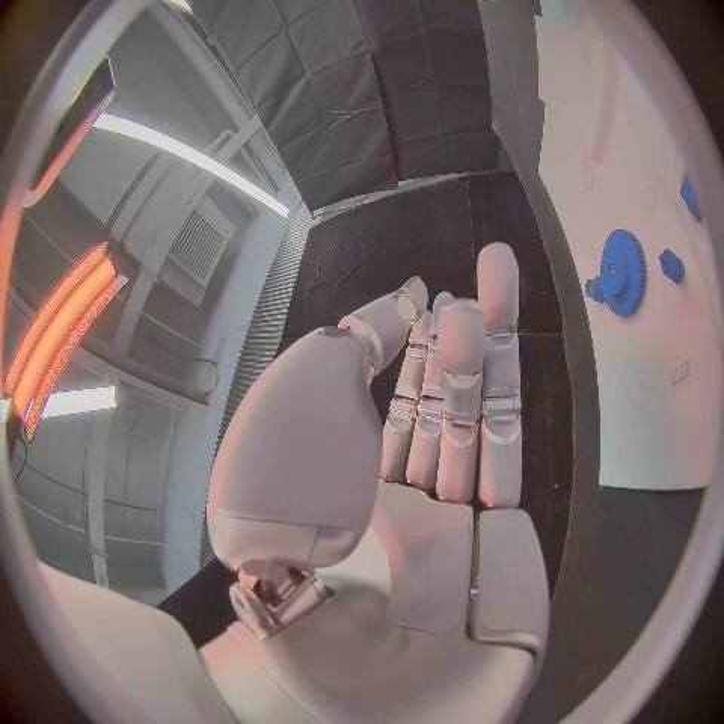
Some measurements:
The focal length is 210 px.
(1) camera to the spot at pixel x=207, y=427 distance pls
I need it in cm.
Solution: 113.2 centimetres.
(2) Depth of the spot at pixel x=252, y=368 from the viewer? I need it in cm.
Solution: 112.5 centimetres.
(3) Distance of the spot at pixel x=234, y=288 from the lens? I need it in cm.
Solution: 149.2 centimetres.
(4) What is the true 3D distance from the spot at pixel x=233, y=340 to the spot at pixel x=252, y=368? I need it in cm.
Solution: 35.4 centimetres.
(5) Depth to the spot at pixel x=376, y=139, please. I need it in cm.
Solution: 83.6 centimetres.
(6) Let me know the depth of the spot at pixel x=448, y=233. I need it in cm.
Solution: 83.7 centimetres.
